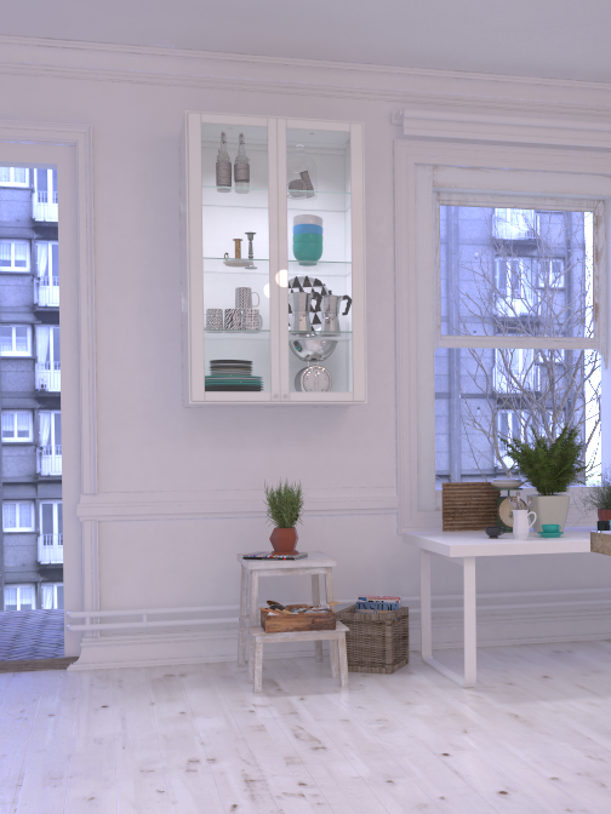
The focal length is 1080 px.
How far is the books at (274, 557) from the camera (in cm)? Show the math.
Endpoints: (241, 556), (307, 556)
True span ~ 30.0 cm
Apparent span = 307 - 241 = 66 px
Distance from the camera = focal length * true span / apparent span = 1080 * 30.0 / 66 = 490.9 cm
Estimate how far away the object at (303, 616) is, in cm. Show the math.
Endpoints: (260, 616), (336, 617)
True span ~ 32.7 cm
Apparent span = sqrt((336 - 260)**2 + (617 - 616)**2) = 76 px
Distance from the camera = focal length * true span / apparent span = 1080 * 32.7 / 76 = 464.7 cm
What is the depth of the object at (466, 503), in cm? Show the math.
Endpoints: (442, 506), (497, 506)
True span ~ 27.2 cm
Apparent span = 497 - 442 = 55 px
Distance from the camera = focal length * true span / apparent span = 1080 * 27.2 / 55 = 534.1 cm
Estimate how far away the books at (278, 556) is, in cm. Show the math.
Endpoints: (241, 556), (307, 556)
True span ~ 29.8 cm
Apparent span = 307 - 241 = 66 px
Distance from the camera = focal length * true span / apparent span = 1080 * 29.8 / 66 = 487.6 cm
